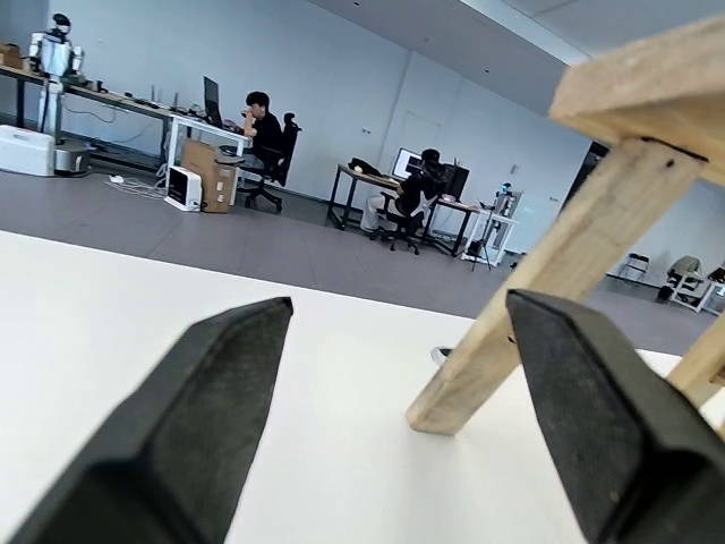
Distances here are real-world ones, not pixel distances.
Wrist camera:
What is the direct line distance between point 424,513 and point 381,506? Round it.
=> 1 in
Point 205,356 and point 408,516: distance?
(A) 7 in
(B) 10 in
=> A
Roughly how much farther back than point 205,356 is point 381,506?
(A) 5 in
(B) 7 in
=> A
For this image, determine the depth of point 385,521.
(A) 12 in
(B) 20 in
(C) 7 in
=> C
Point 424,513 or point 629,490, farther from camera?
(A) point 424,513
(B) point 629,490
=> A
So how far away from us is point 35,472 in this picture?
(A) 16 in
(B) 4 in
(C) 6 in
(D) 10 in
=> C
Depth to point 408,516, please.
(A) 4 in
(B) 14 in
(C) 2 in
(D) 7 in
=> D
